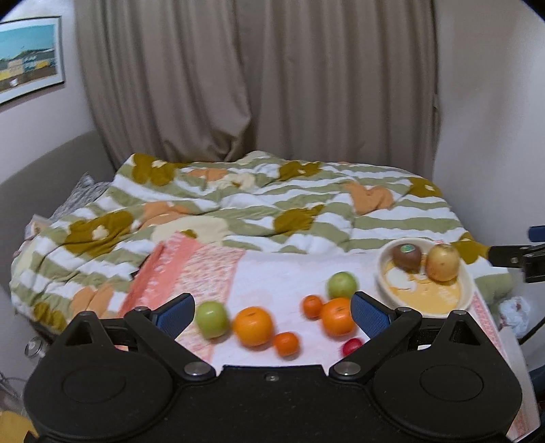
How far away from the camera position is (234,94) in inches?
47.22

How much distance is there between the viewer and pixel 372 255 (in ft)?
1.621

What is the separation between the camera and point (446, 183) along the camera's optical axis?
115.0cm

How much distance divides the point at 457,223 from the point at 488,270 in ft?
1.205

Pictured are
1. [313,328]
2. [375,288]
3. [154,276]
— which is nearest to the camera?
[313,328]

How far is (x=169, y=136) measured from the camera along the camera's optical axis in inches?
53.16

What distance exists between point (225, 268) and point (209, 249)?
0.325 feet

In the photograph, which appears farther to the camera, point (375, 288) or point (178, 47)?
point (178, 47)

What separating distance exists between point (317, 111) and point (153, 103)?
97.0 centimetres

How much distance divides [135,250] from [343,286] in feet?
2.479

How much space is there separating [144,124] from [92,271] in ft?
3.361

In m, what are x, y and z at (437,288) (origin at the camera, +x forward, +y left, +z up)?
(0.392, -0.302, -0.093)

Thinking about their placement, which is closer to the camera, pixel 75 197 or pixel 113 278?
pixel 113 278

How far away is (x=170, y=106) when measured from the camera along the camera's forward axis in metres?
1.253

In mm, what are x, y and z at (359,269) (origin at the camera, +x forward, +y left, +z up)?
(460, -162, -59)

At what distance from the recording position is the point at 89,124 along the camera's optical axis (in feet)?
4.133

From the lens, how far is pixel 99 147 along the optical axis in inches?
52.88

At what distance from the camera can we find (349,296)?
37.7 centimetres

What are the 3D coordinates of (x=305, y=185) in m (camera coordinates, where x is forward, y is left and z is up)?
(1.138, -0.149, 0.236)

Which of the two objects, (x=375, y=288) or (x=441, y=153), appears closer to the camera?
(x=375, y=288)

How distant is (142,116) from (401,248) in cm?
157.5

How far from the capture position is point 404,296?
15.29 inches

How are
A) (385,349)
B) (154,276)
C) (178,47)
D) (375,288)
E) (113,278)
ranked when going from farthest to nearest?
(178,47)
(113,278)
(154,276)
(375,288)
(385,349)
